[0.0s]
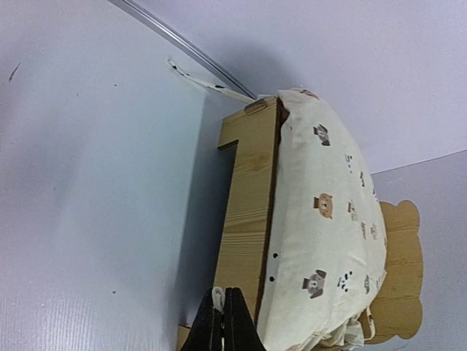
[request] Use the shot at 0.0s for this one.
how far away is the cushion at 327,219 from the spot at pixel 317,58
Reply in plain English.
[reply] Measured point to point, the spot at pixel 317,58 and the cushion at 327,219 are 34.4 cm apart.
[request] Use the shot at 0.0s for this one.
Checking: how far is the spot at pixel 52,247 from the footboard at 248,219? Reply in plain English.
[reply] Going straight from the spot at pixel 52,247 to the footboard at 248,219 covers 21.5 cm.
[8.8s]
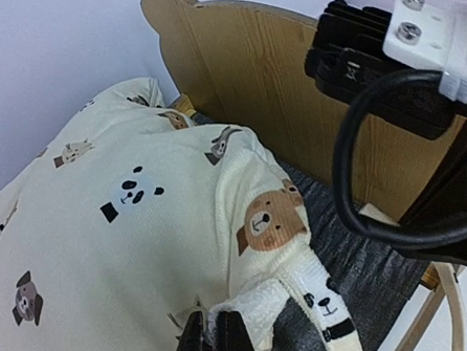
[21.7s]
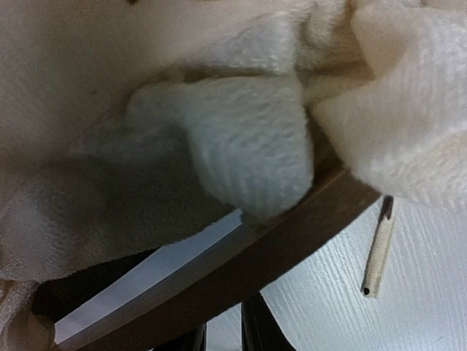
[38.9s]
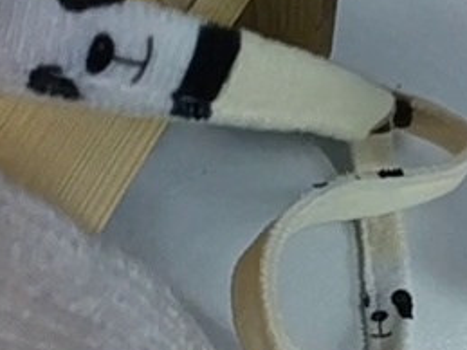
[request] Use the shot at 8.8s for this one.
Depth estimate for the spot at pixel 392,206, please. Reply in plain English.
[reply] The spot at pixel 392,206 appears at a camera distance of 27.7 cm.
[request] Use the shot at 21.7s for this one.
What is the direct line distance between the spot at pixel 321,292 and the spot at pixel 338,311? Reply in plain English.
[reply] The distance separating the spot at pixel 321,292 and the spot at pixel 338,311 is roughly 2.1 cm.
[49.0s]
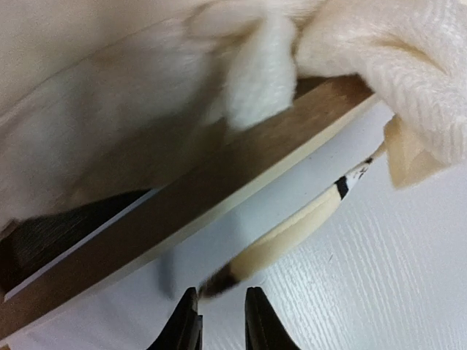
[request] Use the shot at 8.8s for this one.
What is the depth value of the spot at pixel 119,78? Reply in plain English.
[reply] Measured from the camera, the spot at pixel 119,78 is 51.1 cm away.
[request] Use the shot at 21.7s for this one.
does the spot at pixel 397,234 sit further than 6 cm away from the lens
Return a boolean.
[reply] True
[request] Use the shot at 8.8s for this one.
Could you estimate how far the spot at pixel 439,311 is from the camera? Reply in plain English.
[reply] The range from the camera to the spot at pixel 439,311 is 31.1 cm.
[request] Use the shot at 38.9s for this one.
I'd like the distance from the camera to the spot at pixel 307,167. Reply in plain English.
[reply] The camera sees the spot at pixel 307,167 at a depth of 15.6 cm.
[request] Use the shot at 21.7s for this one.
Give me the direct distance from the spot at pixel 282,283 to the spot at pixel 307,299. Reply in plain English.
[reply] The distance of the spot at pixel 282,283 from the spot at pixel 307,299 is about 2.1 cm.
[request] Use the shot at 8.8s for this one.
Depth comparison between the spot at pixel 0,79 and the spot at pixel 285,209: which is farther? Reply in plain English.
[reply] Depth comparison of the spot at pixel 0,79 and the spot at pixel 285,209: the farther is the spot at pixel 0,79.
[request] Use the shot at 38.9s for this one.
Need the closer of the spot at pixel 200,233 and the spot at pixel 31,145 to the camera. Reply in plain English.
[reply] Comparing how far the spot at pixel 200,233 and the spot at pixel 31,145 are from the camera, the nearer is the spot at pixel 31,145.
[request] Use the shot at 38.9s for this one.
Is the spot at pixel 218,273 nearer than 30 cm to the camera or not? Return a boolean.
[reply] True
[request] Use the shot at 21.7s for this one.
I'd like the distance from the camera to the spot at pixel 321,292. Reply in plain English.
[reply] The range from the camera to the spot at pixel 321,292 is 13.8 cm.
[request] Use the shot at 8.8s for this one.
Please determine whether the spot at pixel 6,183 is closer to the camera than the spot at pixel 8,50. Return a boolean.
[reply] False
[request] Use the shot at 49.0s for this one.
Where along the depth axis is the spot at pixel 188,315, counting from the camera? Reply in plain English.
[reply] Seen from the camera, the spot at pixel 188,315 lies at a depth of 7.1 cm.
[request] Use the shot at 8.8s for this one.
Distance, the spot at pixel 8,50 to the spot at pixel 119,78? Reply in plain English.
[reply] The spot at pixel 8,50 and the spot at pixel 119,78 sit about 17.7 cm from each other.
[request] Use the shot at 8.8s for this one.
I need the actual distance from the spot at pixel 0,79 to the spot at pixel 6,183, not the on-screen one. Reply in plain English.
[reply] Between the spot at pixel 0,79 and the spot at pixel 6,183, the distance is 17.5 cm.
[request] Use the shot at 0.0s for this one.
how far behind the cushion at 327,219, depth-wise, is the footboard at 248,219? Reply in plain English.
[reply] The footboard at 248,219 is farther from the camera than the cushion at 327,219 by 3.9 cm.
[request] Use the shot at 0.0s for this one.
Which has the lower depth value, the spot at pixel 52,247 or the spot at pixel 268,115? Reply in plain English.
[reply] Of the spot at pixel 268,115 and the spot at pixel 52,247, the one nearer the lens is the spot at pixel 52,247.
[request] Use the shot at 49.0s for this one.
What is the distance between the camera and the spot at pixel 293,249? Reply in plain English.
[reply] The camera sees the spot at pixel 293,249 at a depth of 14.4 cm.
